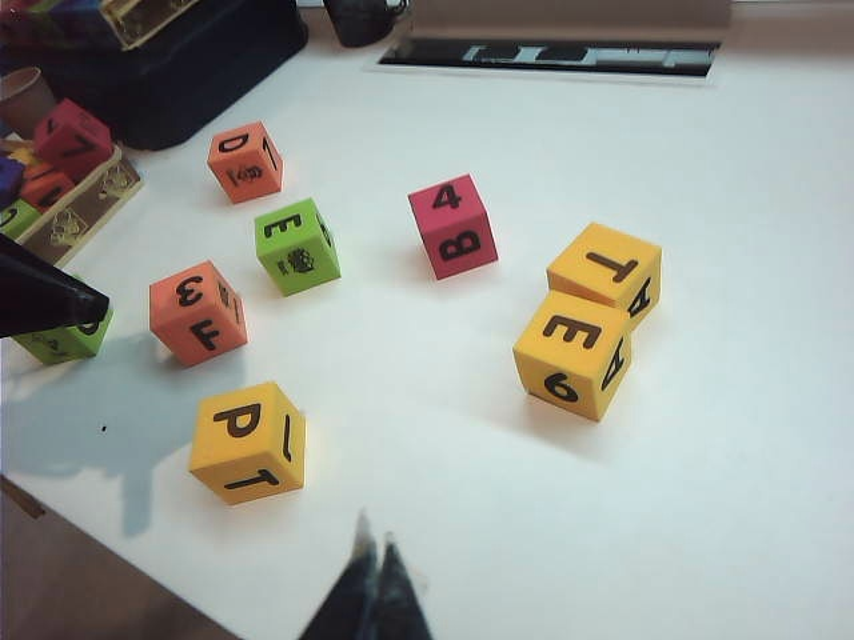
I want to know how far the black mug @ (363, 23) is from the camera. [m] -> That's 0.757 m.
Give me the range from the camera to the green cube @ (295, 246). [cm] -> Around 46.8 cm.
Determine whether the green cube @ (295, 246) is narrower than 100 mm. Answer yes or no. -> Yes.
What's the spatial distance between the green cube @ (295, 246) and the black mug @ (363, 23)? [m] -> I get 0.424 m.
